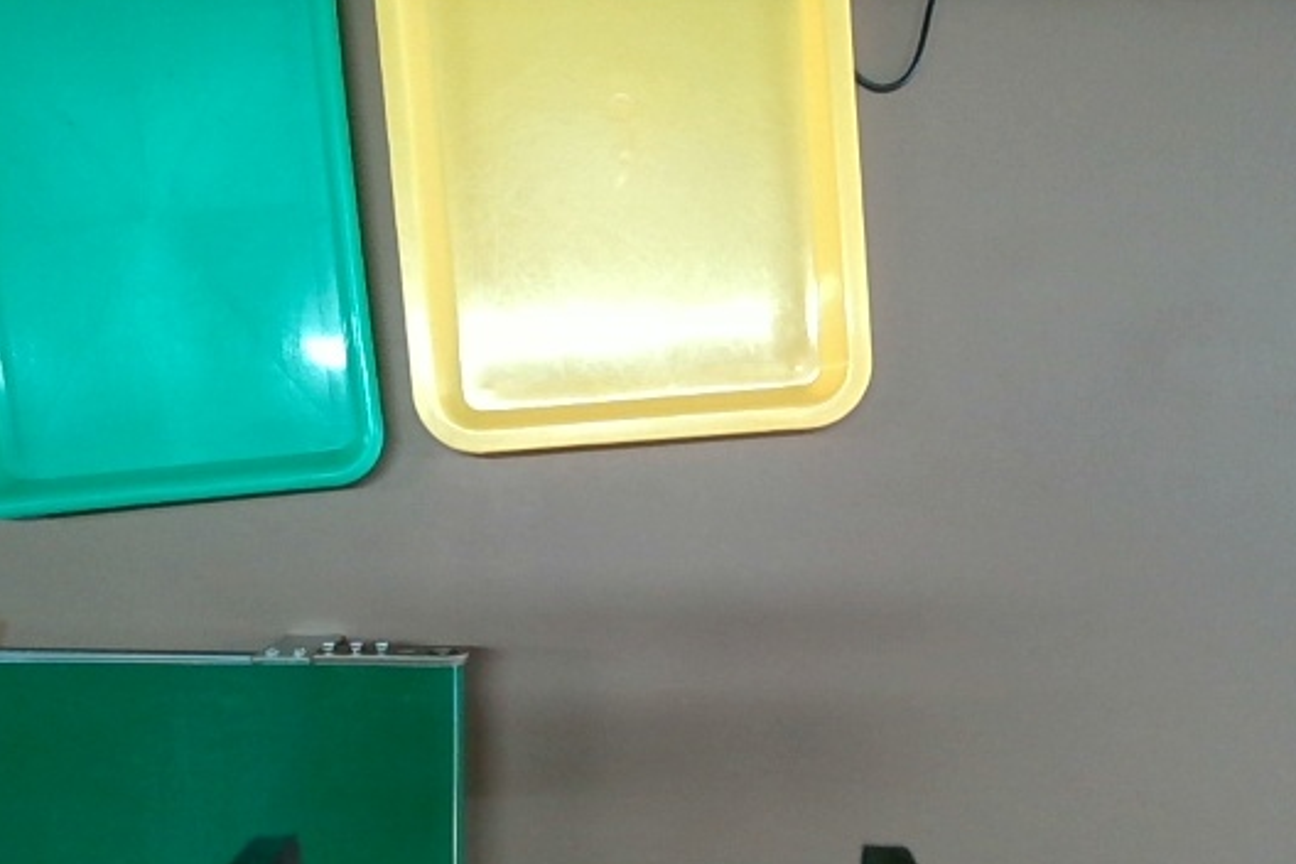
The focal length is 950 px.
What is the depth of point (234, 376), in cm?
56.5
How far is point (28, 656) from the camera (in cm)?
52.3
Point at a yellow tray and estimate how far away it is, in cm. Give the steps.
Location: (627, 114)
Edges: (396, 193), (856, 160)
Apparent size = sqrt((856 - 396)^2 + (193 - 160)^2) = 461 px
Actual size: about 26.2 cm
Depth = focal length * actual size / apparent size = 950 * 26.2 / 461 = 54.0 cm
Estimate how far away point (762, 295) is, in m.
0.569
